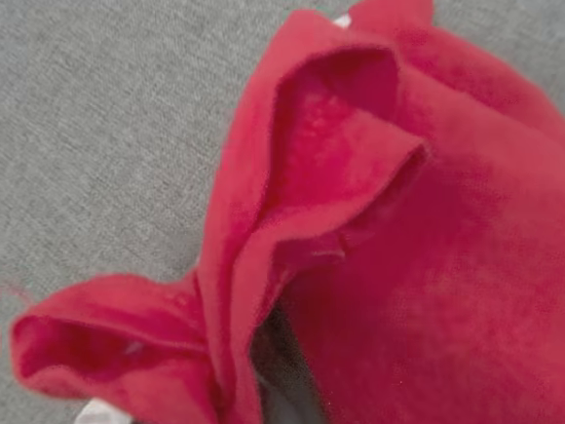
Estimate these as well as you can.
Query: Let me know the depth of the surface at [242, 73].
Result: 128 millimetres
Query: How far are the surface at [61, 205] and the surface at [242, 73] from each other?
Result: 61 millimetres
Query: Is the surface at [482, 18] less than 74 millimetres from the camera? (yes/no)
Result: no
